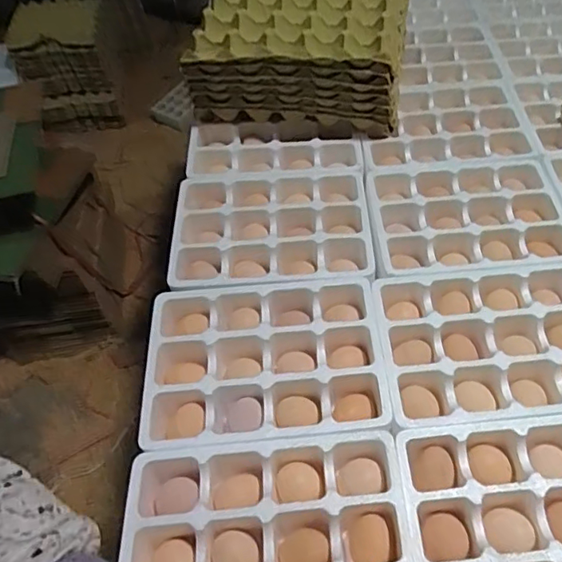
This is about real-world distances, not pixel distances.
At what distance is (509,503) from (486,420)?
0.08 meters

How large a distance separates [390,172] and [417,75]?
22.8 cm

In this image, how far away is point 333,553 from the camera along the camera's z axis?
44.6cm

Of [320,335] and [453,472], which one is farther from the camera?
[320,335]

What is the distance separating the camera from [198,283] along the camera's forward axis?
63.4 cm

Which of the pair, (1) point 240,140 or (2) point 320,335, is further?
(1) point 240,140

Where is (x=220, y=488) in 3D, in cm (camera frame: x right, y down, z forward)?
(-5.6, 19.6, 50.9)

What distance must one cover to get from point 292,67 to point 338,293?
29.9 centimetres

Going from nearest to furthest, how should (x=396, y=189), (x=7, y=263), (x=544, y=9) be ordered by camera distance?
1. (x=396, y=189)
2. (x=544, y=9)
3. (x=7, y=263)

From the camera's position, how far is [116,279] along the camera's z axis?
5.323ft

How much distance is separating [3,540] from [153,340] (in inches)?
12.77

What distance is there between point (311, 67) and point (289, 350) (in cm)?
36.5

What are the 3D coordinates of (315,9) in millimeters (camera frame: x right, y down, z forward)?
(49, -367, 742)

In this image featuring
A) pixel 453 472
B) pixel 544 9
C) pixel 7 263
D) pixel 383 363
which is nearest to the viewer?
pixel 453 472

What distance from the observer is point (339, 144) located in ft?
2.50

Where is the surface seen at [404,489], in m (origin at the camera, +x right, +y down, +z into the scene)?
(0.110, 0.187, 0.464)

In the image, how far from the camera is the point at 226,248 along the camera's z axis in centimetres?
66.6

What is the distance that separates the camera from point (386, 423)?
0.51 metres

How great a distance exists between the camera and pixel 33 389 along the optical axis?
62.96 inches

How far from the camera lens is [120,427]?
1480 millimetres

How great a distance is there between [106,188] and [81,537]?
4.574 ft

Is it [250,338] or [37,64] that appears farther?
[37,64]

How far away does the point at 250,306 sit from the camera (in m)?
0.62
